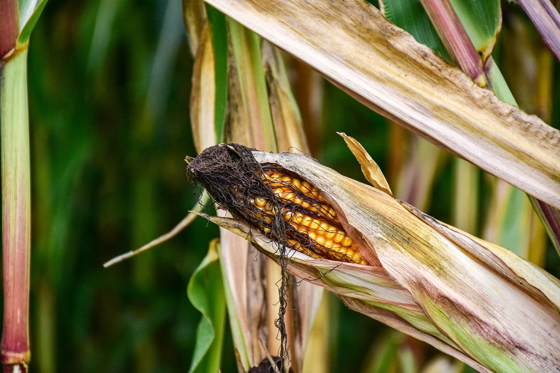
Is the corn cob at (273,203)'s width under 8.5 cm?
yes

